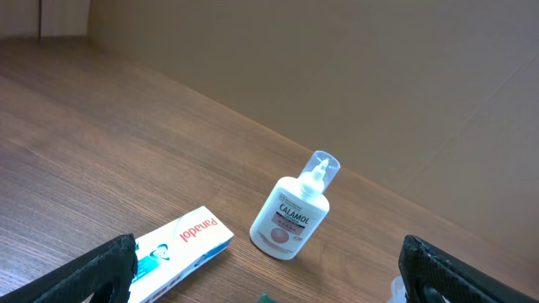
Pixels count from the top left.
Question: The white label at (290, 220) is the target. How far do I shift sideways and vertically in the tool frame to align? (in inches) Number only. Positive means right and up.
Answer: (+0.9, -4.8)

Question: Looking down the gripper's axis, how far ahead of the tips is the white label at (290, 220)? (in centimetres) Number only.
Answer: 16.0

